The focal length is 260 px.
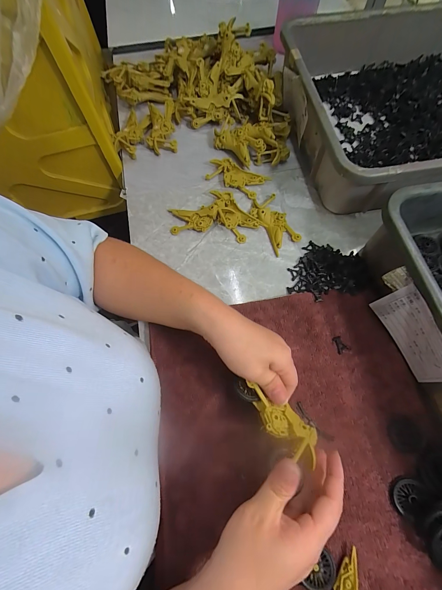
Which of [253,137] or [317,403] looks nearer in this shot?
[317,403]

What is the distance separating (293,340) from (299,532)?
19.1 cm

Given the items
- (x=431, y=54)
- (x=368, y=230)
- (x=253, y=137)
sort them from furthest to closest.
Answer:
(x=431, y=54)
(x=253, y=137)
(x=368, y=230)

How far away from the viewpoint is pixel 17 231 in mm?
225

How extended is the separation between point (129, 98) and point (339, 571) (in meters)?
0.755

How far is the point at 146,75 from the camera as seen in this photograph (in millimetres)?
507

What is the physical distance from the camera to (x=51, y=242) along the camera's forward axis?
0.259 metres

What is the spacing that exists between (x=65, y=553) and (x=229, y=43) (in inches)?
27.32

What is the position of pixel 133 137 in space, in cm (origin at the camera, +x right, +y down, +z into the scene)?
(-16.0, -28.7, 48.0)

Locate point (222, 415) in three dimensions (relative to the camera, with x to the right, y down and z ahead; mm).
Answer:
(2, 141, 308)

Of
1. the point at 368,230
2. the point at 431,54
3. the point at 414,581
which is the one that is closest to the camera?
the point at 414,581

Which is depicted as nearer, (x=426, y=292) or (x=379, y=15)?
(x=426, y=292)

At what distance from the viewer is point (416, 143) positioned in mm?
450

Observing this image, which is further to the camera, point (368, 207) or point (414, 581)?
point (368, 207)

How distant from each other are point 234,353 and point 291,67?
458 mm

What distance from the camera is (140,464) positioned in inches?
8.97

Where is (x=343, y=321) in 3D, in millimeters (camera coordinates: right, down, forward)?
(164, 36, 352)

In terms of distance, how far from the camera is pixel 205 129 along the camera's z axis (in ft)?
1.626

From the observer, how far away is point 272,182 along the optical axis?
17.23 inches

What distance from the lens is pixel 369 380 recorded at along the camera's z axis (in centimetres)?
32.4

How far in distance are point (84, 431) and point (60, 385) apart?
0.039m

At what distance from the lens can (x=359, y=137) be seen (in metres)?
0.476

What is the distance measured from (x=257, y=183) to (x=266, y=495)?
1.365ft
